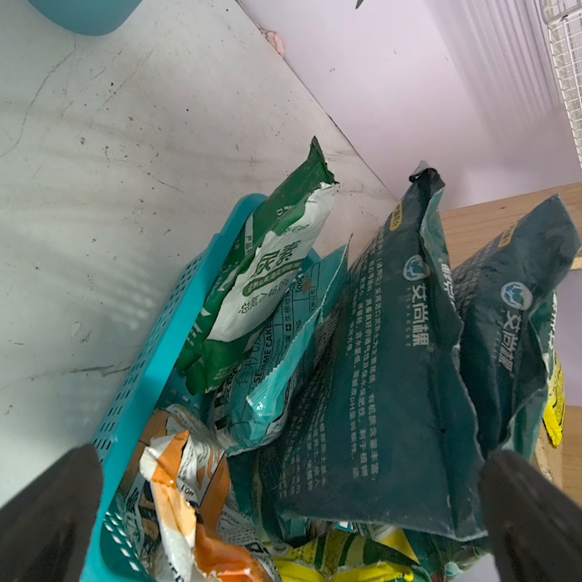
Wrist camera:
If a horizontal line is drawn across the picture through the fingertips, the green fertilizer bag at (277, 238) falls above it.
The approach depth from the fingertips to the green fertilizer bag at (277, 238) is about 5.8 inches.
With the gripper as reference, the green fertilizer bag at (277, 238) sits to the left.
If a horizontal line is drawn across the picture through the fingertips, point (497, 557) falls below it.
